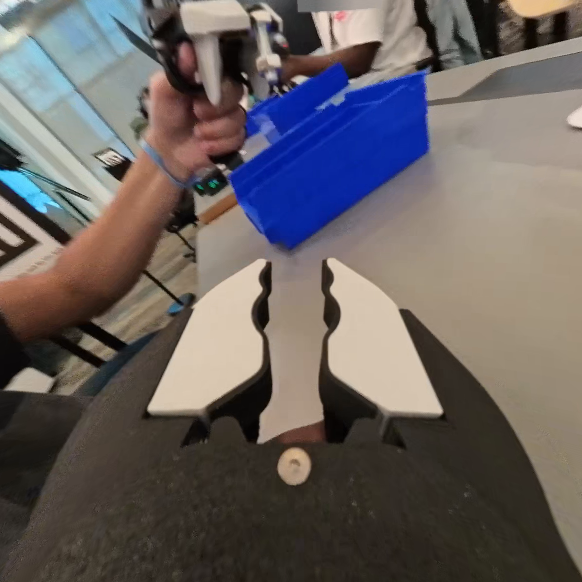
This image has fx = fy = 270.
The z-distance from the camera to the point at x=250, y=33 is 203 millimeters.
Along the camera's viewing axis, the point at x=370, y=60 is 984 millimeters out.
From where the picture was taken, the point at x=294, y=252 is about 389 millimeters away.
Measured point to point, the point at x=58, y=166 and the point at x=45, y=349 are 2890 millimeters apart.
Measured from the camera, the point at x=424, y=65 sits behind the point at x=403, y=212 by 655 millimeters.
The point at x=45, y=349 appears at a camera distance of 2741 millimeters.
Along the camera's viewing axis, the point at x=58, y=166 is 3963 millimeters out.
